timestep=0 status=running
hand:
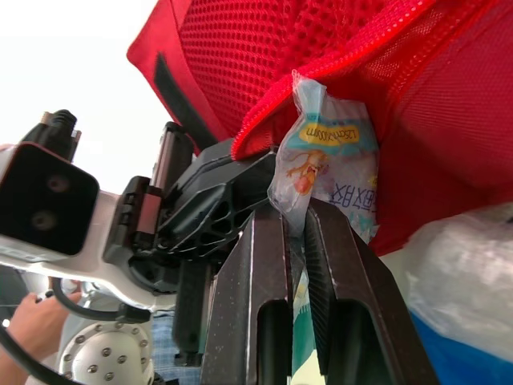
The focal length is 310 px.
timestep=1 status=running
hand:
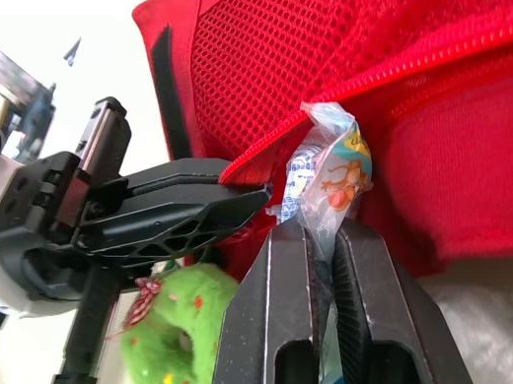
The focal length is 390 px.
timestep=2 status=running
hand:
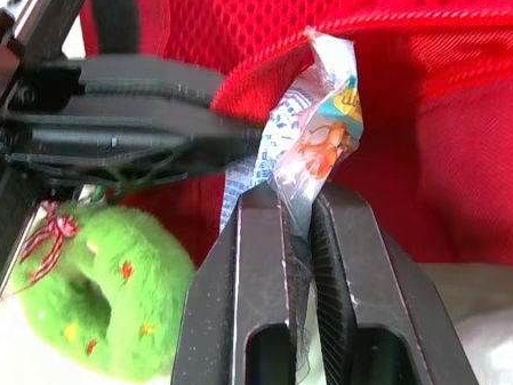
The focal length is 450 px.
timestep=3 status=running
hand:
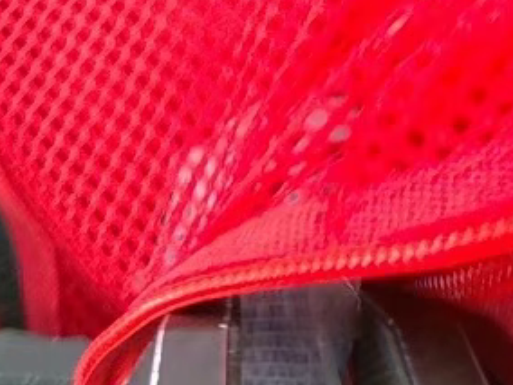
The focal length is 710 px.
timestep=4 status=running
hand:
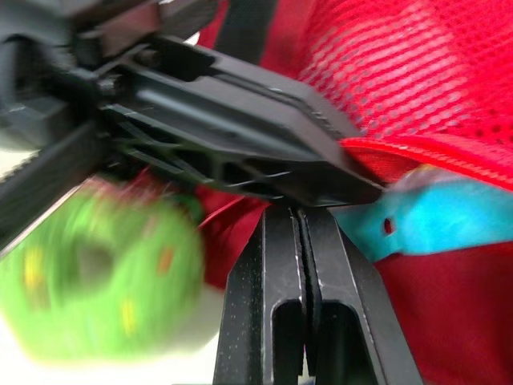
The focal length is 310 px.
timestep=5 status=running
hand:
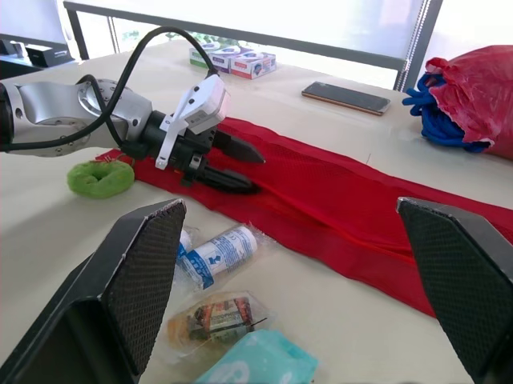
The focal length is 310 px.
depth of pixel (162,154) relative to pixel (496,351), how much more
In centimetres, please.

Something like 23.3 cm.

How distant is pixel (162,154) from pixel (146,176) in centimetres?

Straight line: 8.1 cm.

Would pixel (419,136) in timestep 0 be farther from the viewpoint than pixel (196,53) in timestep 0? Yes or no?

no

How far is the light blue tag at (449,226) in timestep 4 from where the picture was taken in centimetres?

About 7.5 cm from the camera.

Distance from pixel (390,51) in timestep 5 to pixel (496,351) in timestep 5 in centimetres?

Estimated: 79.6 cm.

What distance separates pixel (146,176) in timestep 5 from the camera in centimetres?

Pixel (146,176) in timestep 5 sits about 36.3 cm away.

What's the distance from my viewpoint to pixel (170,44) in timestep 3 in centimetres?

I'd estimate 12.9 cm.

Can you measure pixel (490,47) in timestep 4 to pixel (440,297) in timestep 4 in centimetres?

They're about 8.1 cm apart.

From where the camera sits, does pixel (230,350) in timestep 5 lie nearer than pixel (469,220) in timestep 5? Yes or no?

no

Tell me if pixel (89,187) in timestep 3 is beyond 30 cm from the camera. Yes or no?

no

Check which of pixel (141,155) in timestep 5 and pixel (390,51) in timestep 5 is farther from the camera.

I'd go with pixel (390,51) in timestep 5.

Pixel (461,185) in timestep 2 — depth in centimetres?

The camera is 9.4 cm from pixel (461,185) in timestep 2.

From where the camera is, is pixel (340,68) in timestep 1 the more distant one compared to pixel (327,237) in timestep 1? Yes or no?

yes

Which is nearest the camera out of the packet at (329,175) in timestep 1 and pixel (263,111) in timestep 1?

Going with the packet at (329,175) in timestep 1.

